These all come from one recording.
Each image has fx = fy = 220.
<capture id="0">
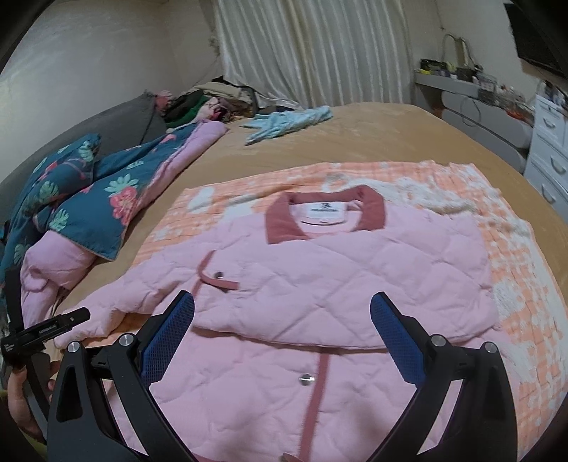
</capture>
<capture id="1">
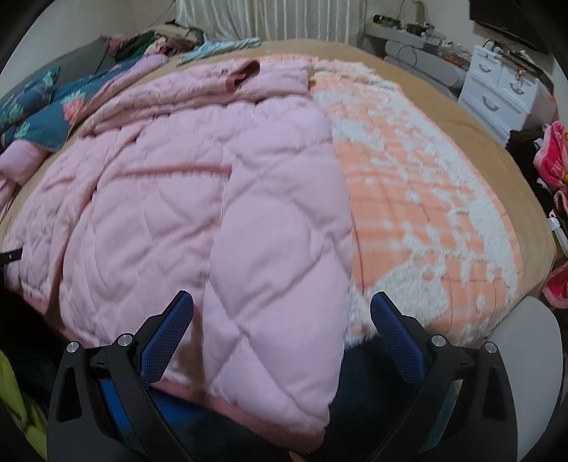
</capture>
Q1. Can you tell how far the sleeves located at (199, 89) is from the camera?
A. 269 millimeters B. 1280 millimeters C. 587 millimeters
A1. A.

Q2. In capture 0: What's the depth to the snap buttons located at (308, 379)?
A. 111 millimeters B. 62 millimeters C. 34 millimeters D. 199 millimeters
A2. D.

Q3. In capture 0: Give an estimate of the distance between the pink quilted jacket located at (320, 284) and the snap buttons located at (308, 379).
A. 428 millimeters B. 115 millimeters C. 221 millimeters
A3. B.

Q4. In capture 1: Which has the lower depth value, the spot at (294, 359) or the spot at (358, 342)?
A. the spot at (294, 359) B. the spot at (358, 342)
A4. A.

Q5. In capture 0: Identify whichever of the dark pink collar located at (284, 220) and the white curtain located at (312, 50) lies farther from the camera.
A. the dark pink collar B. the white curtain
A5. B.

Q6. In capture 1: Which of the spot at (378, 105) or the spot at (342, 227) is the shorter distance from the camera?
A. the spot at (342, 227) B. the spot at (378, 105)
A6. A.

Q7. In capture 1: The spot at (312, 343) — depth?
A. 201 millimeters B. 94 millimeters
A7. B.

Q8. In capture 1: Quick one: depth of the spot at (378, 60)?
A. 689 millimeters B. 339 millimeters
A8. A.

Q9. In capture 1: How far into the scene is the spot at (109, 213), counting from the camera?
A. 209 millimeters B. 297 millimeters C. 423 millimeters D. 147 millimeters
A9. D.

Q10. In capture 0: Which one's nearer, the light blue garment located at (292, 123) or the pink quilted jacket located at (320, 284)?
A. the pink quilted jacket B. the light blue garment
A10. A.

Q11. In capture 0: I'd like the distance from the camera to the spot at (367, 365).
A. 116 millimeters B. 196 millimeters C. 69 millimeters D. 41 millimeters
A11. B.

